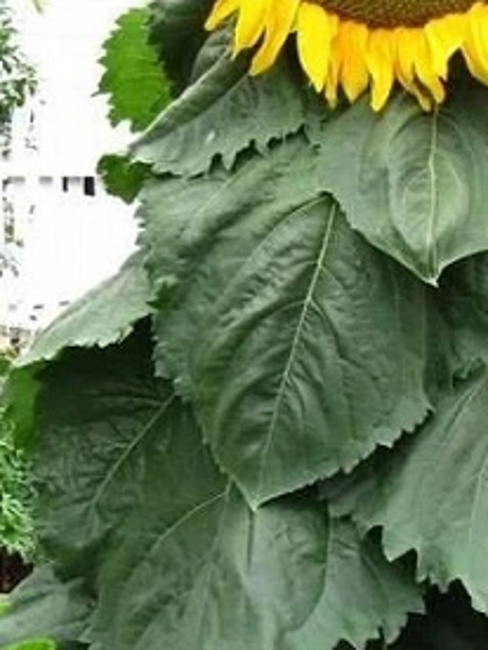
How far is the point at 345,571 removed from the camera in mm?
1402

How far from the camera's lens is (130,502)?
59.9 inches

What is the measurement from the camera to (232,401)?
1384 mm

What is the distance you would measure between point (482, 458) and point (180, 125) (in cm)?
49

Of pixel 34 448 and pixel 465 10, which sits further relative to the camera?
pixel 34 448

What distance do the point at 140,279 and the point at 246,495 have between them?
13.1 inches

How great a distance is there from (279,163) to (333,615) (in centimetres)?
49

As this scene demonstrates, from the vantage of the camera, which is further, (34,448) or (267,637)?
(34,448)

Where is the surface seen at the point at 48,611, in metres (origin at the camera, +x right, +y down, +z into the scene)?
(-0.27, 0.39, 1.74)

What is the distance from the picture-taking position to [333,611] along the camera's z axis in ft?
4.52

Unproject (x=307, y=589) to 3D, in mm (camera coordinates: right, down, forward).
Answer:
(69, 285, 1385)

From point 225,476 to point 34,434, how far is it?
0.96 feet

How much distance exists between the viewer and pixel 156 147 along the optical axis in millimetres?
1455

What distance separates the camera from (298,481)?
4.50ft

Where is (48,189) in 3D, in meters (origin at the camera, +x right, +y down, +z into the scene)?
(-0.93, -0.64, 6.18)

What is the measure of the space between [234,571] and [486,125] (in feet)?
1.79

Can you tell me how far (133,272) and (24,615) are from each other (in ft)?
1.72

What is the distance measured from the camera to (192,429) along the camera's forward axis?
1526 millimetres

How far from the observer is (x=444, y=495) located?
139 centimetres
